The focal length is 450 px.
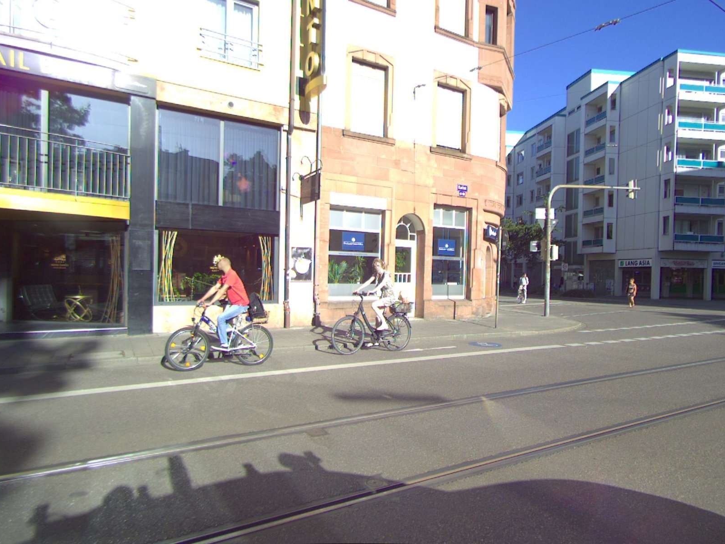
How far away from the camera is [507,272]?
201 ft

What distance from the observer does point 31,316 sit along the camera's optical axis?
396 inches

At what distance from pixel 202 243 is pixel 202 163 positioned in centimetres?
395

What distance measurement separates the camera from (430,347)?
29.4 feet

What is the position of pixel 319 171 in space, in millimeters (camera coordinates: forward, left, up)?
(11817, 1144, 2556)

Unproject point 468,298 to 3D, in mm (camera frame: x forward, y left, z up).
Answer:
(14546, -3436, -824)

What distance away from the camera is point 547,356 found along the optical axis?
8215mm

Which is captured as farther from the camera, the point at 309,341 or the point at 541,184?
the point at 541,184

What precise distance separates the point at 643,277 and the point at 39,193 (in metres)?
45.0

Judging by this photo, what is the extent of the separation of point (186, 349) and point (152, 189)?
4445mm

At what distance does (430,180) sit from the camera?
1367cm

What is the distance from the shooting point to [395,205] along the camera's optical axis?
42.8ft

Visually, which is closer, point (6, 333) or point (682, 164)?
point (6, 333)

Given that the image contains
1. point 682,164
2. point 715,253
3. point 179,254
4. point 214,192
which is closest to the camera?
point 214,192

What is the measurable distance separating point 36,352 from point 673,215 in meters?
42.2

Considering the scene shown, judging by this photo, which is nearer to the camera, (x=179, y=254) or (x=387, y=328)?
(x=387, y=328)

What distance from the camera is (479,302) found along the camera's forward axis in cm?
1503

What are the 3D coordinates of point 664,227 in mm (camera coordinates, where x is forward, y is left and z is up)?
(34534, -23304, 3302)

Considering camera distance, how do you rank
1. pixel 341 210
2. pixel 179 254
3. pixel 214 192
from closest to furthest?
pixel 214 192, pixel 341 210, pixel 179 254

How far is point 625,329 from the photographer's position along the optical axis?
12.8 meters

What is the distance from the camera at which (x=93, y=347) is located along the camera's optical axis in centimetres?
784

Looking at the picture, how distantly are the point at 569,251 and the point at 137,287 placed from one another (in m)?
45.4

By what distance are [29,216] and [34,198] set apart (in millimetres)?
2061
